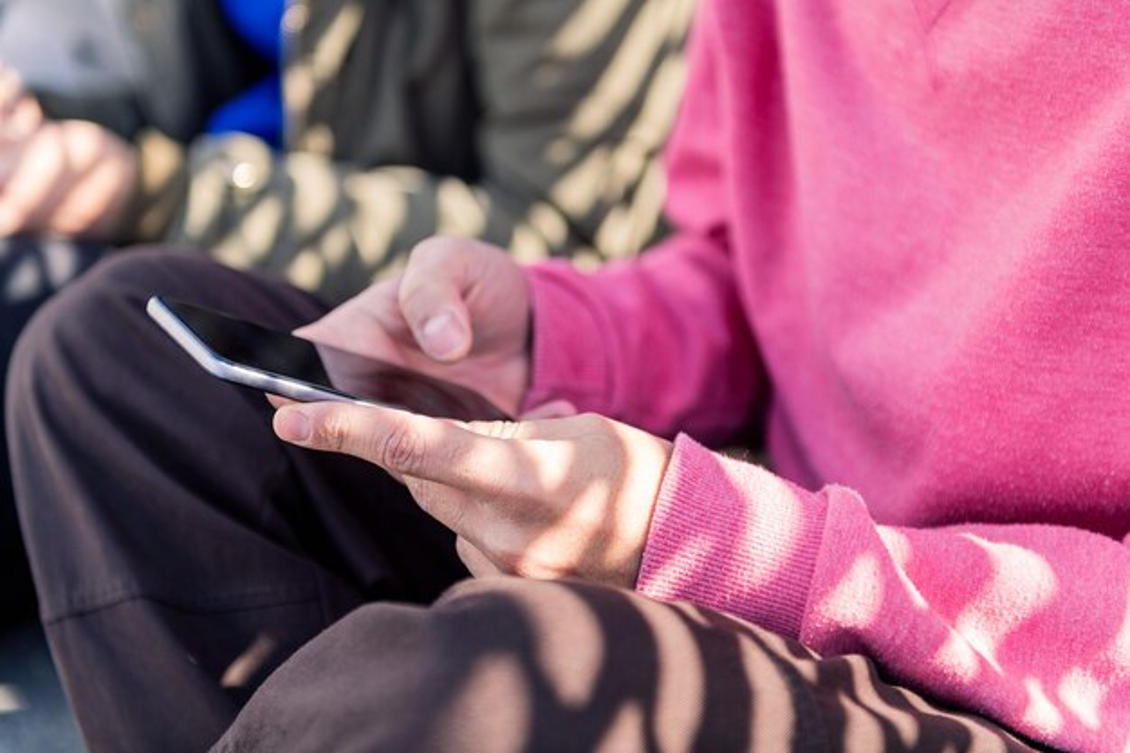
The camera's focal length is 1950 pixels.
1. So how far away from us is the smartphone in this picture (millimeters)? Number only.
685
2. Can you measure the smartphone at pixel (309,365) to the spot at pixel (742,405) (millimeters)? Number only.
294
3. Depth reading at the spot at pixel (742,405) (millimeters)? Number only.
922
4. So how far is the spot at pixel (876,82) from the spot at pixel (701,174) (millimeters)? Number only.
179
